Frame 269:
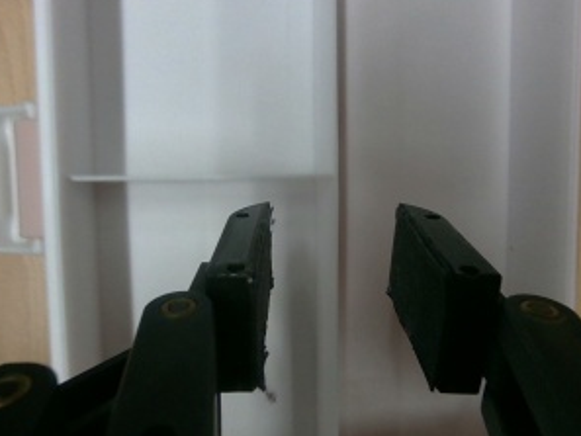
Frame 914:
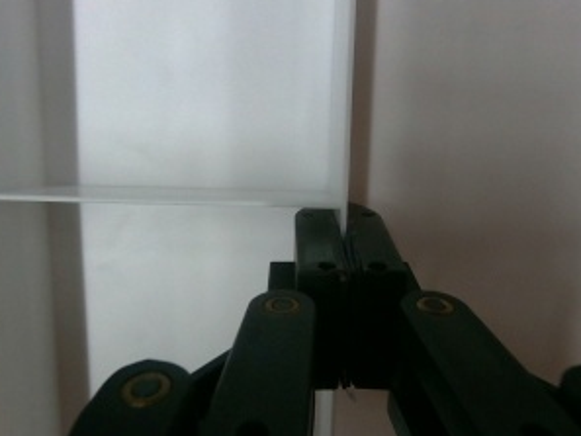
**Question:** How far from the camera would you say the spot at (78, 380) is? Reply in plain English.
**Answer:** The camera is separated from the spot at (78, 380) by 8.1 inches.

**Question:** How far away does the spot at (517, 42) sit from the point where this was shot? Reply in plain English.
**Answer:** Seen from the camera, the spot at (517, 42) lies at a depth of 7.1 inches.

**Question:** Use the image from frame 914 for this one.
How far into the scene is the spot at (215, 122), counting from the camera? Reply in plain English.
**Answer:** The camera's distance to the spot at (215, 122) comes out to 7.5 inches.

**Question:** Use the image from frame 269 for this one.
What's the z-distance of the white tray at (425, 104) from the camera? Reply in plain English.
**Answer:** From the lens, the white tray at (425, 104) is about 6.2 inches away.

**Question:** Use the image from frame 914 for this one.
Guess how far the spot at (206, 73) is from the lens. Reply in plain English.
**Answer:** From where the picture was taken, the spot at (206, 73) is about 7.4 inches away.

